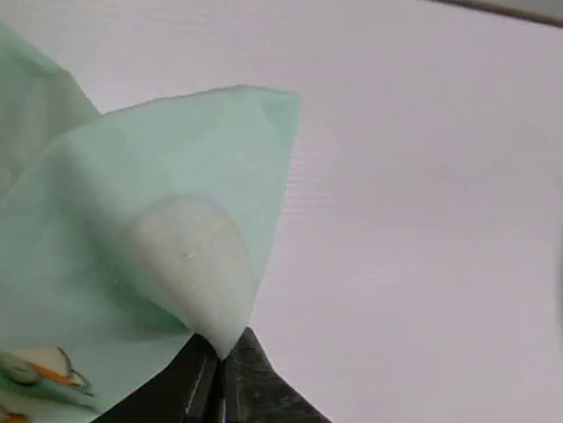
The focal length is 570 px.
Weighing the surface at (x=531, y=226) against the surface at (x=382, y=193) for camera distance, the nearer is the surface at (x=382, y=193).
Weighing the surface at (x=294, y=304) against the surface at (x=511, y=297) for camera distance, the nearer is the surface at (x=294, y=304).
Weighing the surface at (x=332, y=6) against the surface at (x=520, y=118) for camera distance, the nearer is the surface at (x=332, y=6).
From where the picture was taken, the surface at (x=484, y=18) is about 16.4 in away.
